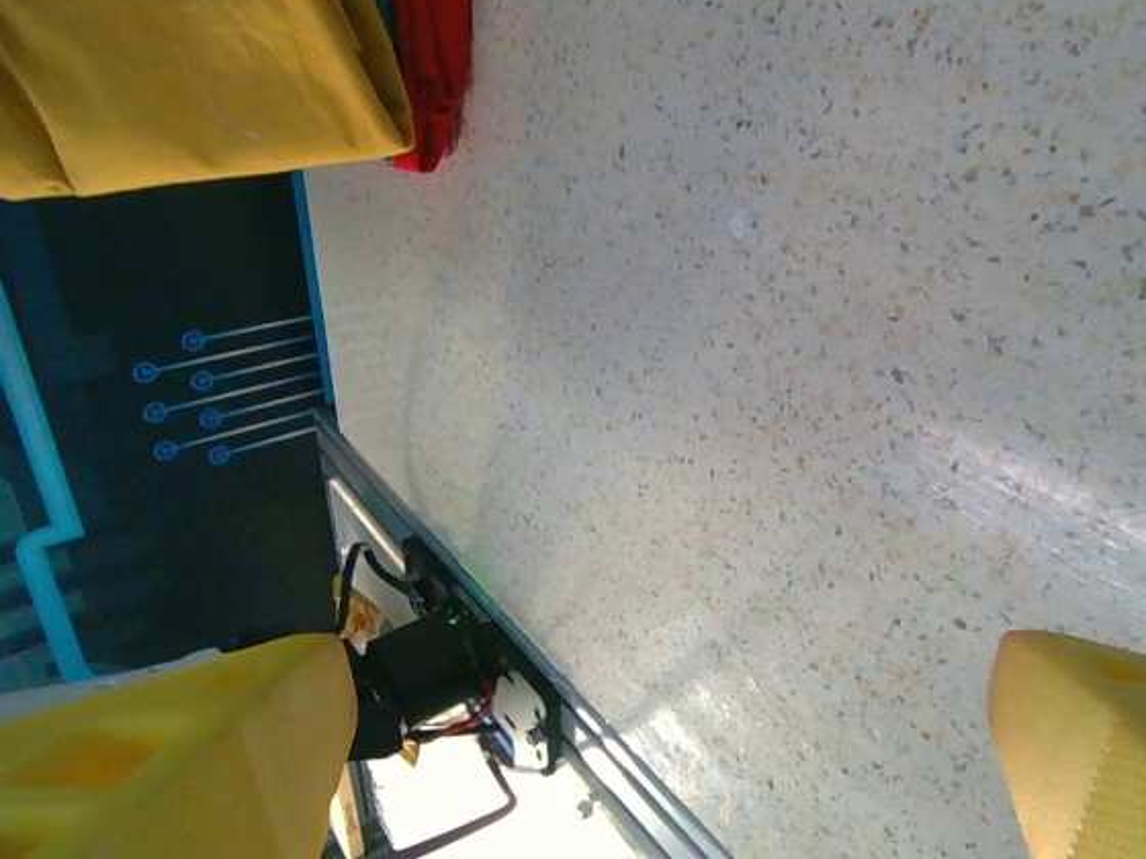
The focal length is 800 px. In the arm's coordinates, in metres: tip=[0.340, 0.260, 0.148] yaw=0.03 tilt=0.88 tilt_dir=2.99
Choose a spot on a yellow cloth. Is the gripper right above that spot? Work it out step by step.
Yellow cloth: at (193, 35)
Where the gripper would land: (1138, 404)
Offset right in the image ≈ -0.353 m
Offset up in the image ≈ 0.098 m
Image right, in the arm's axes = (cos(yaw), sin(yaw)) = (cos(0.03), sin(0.03)) = (1.000, 0.030)
Image up, in the arm's axes = (-sin(yaw), cos(yaw)) = (-0.030, 1.000)
Move = offset right · image right + offset up · image up = -0.353 · (1.000, 0.030) + 0.098 · (-0.030, 1.000) = (-0.356, 0.087) m
New position = tip + move = (0.340, 0.260) + (-0.356, 0.087) = (-0.016, 0.347) m
Distance to move = √((-0.356)² + 0.087²) = 0.366 m
Lined up (within 0.02 m)? 0.366 ≥ 0.02, so no
